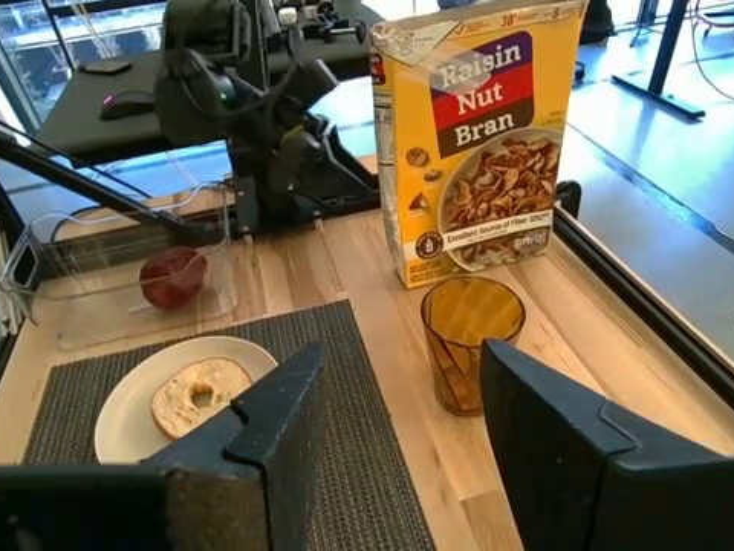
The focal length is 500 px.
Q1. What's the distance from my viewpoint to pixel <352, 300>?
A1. ~62.7 cm

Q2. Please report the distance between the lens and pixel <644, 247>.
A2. ~213.6 cm

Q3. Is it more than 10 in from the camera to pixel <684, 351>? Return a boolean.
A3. True

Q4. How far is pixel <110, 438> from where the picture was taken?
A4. ~47.4 cm

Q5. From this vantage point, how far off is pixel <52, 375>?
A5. ~56.5 cm

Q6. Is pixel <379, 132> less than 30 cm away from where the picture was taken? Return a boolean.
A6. False

